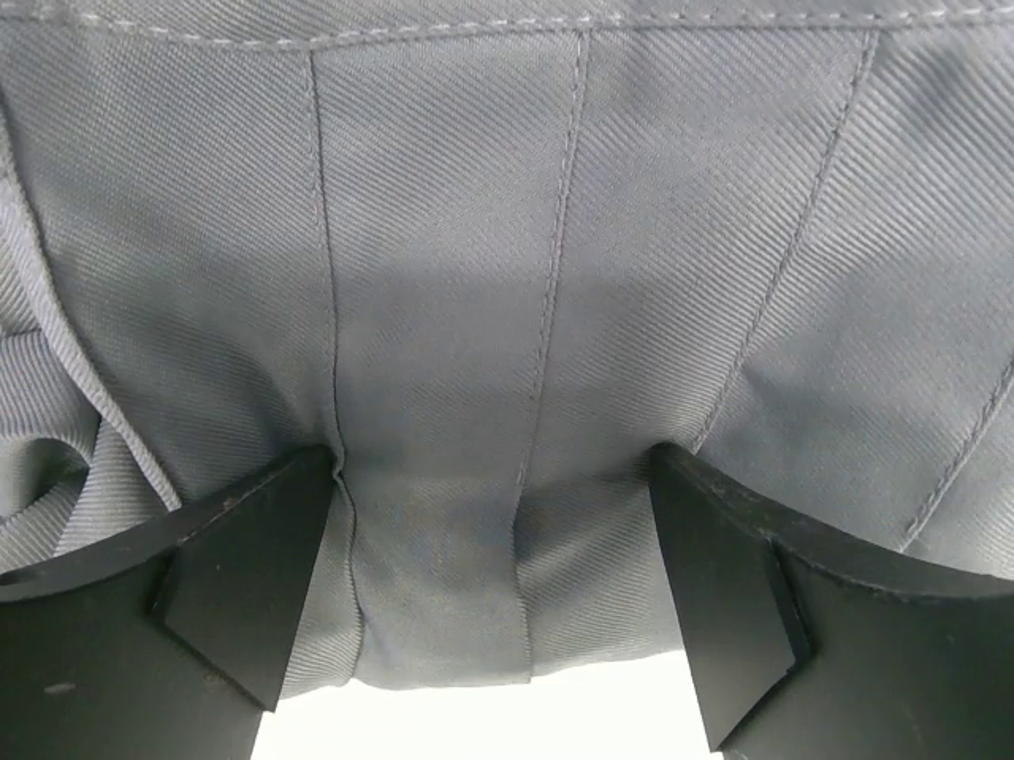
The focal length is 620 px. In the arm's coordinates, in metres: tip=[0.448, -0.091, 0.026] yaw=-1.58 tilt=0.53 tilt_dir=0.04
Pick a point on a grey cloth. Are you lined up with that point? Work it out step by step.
Grey cloth: pixel (480, 246)
Spot straight below the gripper: (484, 448)
Error right in the picture ≈ 0.002 m
Error up in the picture ≈ 0.050 m
Picture right, in the arm's axes = (cos(yaw), sin(yaw)) = (cos(-1.58), sin(-1.58)) = (-0.009, -1.000)
Picture up, in the arm's axes = (-sin(yaw), cos(yaw)) = (1.000, -0.009)
Move = error right × picture right + error up × picture up = 0.002 × (-0.009, -1.000) + 0.050 × (1.000, -0.009) = (0.050, -0.002) m
New position = tip + move = (0.448, -0.091) + (0.050, -0.002) = (0.498, -0.093) m
Distance to move = √(0.050² + (-0.002)²) = 0.050 m
Lined up (within 0.02 m)? 0.050 ≥ 0.02, so no
